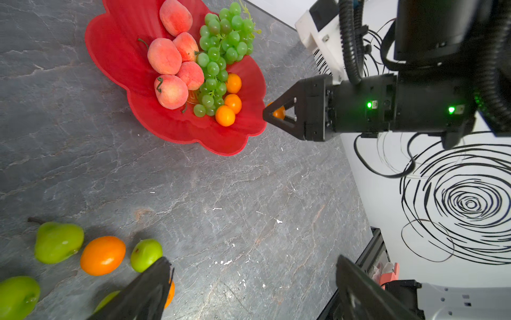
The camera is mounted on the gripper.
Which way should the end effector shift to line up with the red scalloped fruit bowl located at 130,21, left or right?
Left.
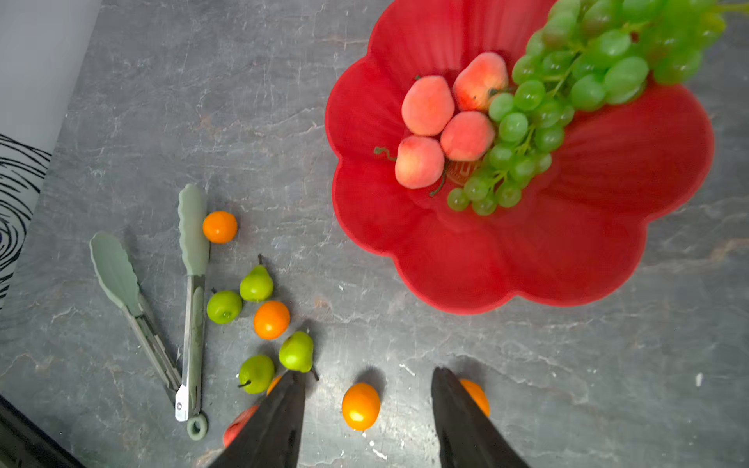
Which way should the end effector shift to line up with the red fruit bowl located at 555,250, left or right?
Right.
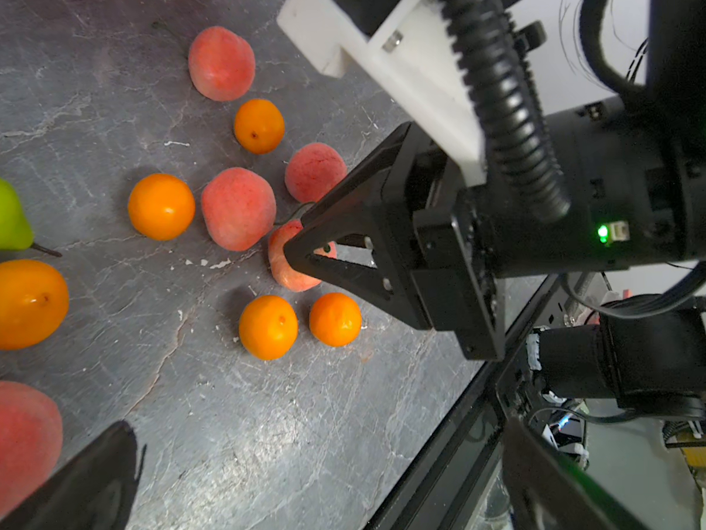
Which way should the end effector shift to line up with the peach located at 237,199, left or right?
Left.
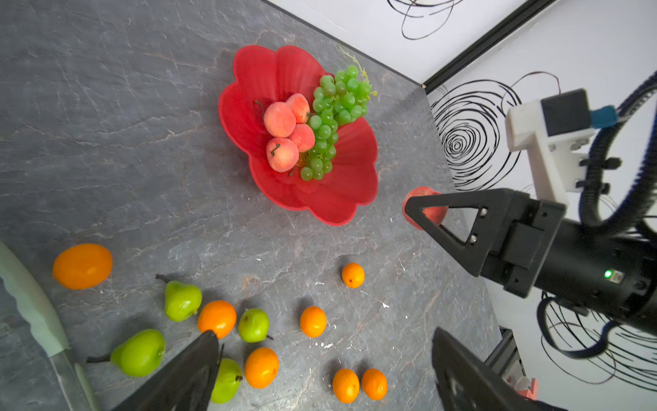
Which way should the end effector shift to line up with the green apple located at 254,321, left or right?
Left.
